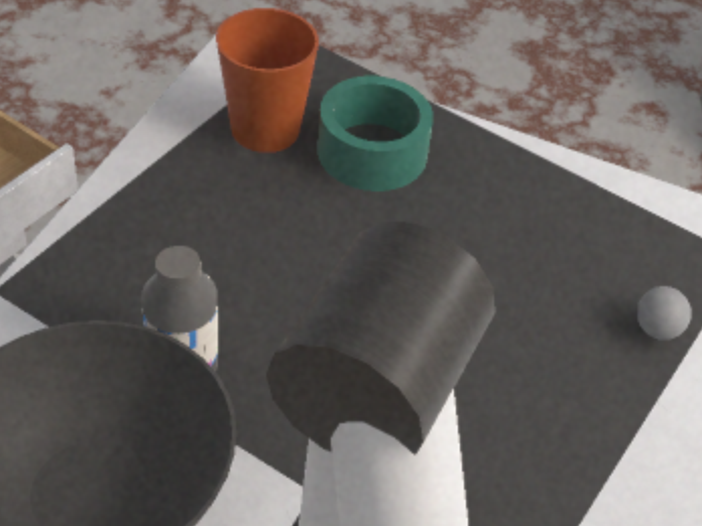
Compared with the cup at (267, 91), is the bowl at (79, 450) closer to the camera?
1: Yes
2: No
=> 1
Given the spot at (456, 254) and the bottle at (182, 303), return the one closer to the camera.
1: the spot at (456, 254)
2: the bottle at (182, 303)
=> 1
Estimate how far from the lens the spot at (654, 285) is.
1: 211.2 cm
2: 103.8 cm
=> 2
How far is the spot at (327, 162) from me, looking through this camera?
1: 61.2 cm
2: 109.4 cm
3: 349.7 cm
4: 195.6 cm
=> 2
